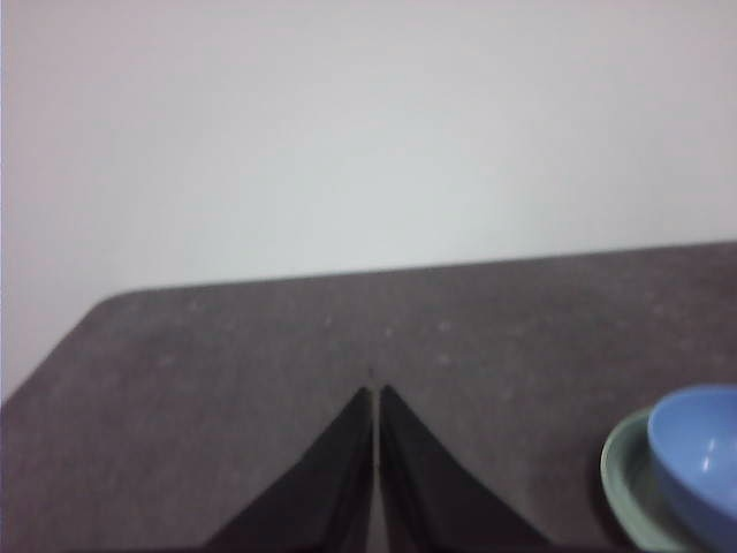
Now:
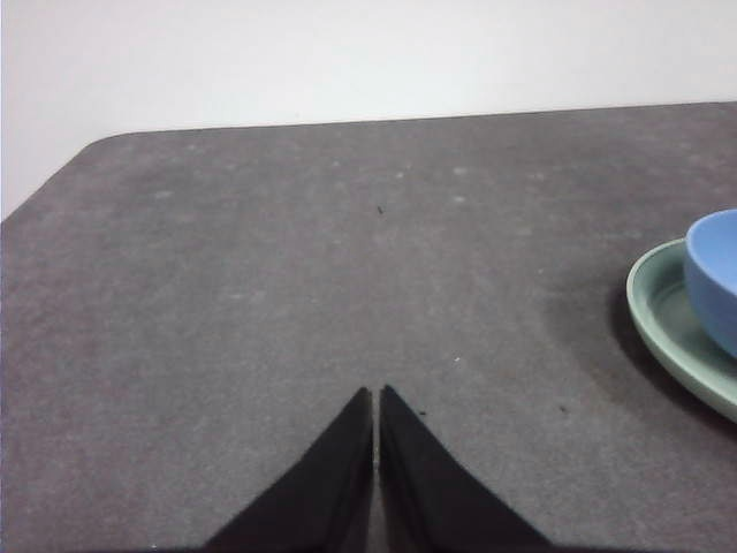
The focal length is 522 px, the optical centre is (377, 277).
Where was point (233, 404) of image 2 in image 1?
out of view
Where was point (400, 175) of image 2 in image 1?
[388, 332]
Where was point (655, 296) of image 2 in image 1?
[629, 471]
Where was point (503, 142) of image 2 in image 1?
[483, 294]
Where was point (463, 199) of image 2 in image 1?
[448, 359]
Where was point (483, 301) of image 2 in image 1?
hidden
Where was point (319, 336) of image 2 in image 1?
hidden
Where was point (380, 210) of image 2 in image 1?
[371, 372]
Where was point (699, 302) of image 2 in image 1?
[665, 487]
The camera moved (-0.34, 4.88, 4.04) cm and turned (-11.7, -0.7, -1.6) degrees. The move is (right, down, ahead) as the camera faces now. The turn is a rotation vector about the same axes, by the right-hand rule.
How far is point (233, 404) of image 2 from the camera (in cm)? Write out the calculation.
Same point in image 1: out of view, so can't triangulate
Estimated depth ≈ 28.1 cm
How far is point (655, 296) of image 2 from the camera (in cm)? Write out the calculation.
Same point in image 1: (629, 471)
Lens distortion: small
Corrected for the turn = (629, 471) rotated by (11.7, 0.7, 1.6) degrees = (619, 364)
Disparity in y = 364 - 296 = 68 px
Pixels from centre = 364 - 277 = 87 px
Depth = (focal length · move down - pixels from centre · move ahead) / disparity = (522 · 4.88 - 87 · 4.04) / 68 = (2547.36 - 351.48) / 68 = 2195.88 / 68 = 32.3 cm
